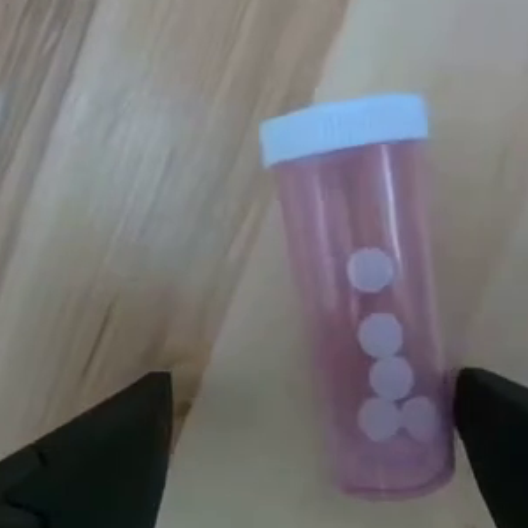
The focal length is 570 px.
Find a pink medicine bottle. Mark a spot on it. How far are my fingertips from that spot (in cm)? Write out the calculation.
Where the fingertips would meet: pixel (317, 397), depth: about 11.0 cm
Pink medicine bottle: pixel (342, 148), depth: about 10.0 cm
Ahead = object depth - fingertip depth = 10.0 - 11.0 = -1.0 cm
Right of the fingertips: about 0.3 cm
Down from the fingertips: about -4.5 cm
Straight-line distance = sqrt(ahead^2 + right^2 + down^2) = sqrt((-1.0)^2 + 0.3^2 + (-4.5)^2) = 4.6 cm
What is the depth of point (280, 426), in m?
0.110
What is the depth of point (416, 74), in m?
0.102
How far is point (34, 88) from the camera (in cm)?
10.6
